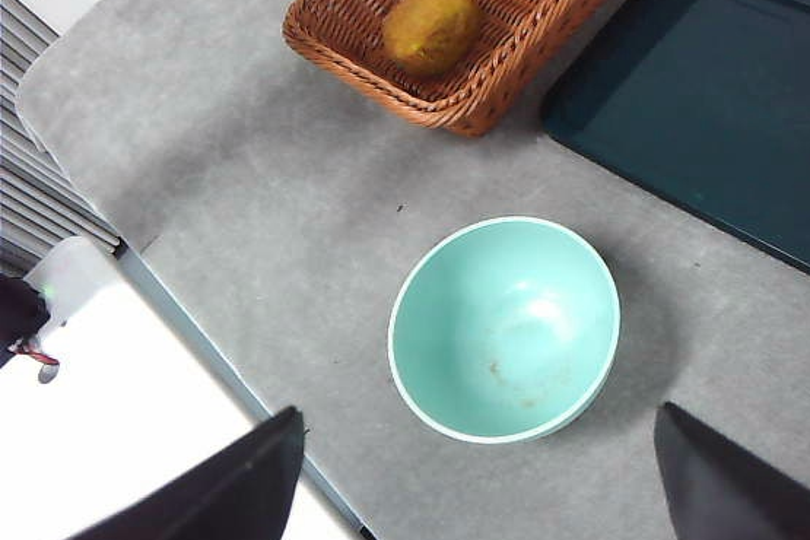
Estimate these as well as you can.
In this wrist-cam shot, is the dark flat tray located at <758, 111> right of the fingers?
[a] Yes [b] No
a
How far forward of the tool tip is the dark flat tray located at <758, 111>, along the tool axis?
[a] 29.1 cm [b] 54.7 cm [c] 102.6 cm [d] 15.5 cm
a
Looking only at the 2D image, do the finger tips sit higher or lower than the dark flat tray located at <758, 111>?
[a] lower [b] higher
a
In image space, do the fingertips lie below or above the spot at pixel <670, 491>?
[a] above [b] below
a
